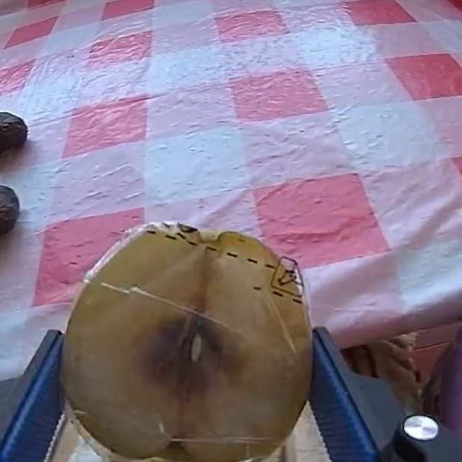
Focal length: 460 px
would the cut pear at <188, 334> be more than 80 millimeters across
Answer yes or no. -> no
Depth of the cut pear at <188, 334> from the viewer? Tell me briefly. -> Approximately 102 millimeters.
